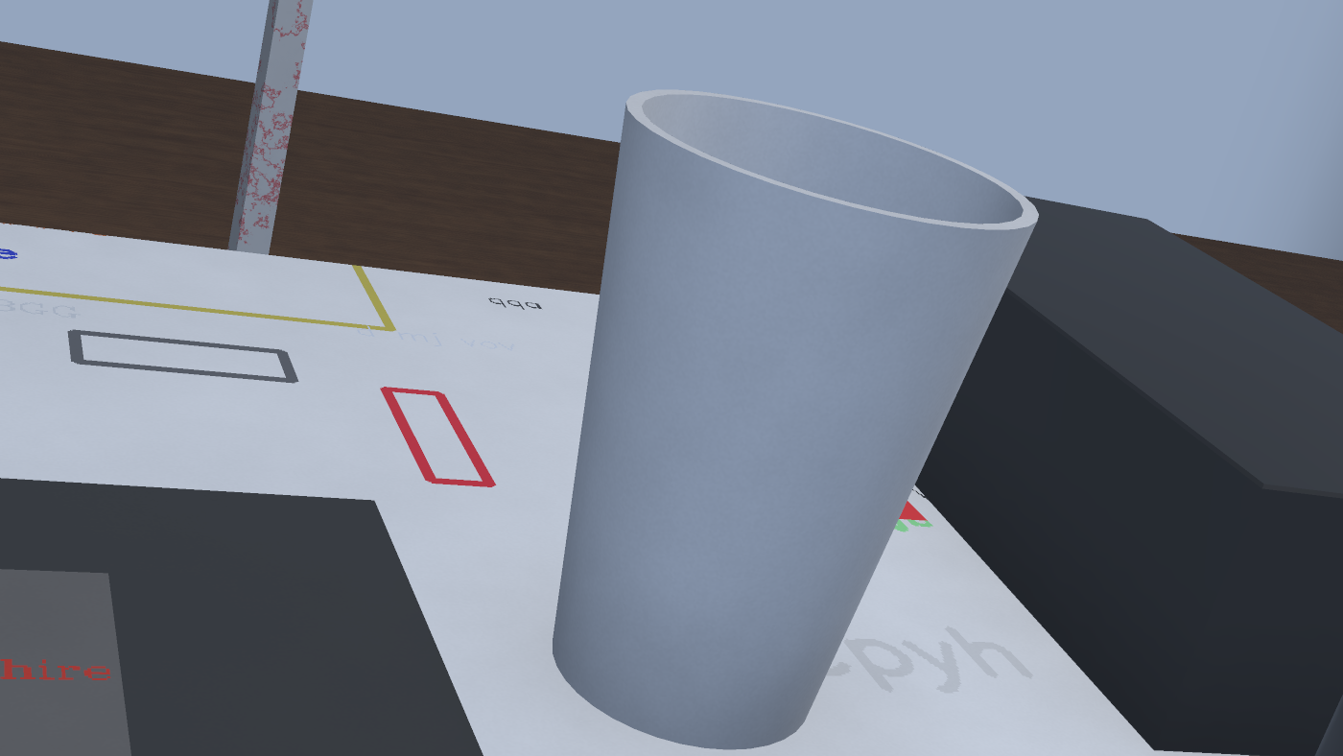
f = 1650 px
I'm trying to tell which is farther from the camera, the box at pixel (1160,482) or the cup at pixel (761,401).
It would be the box.
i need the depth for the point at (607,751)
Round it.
It's roughly 12 inches from the lens.
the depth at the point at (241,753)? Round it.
It's roughly 11 inches from the lens.
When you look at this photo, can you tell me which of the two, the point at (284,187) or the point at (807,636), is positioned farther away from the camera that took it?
The farther one is the point at (284,187).
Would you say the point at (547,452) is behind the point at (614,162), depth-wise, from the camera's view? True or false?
False
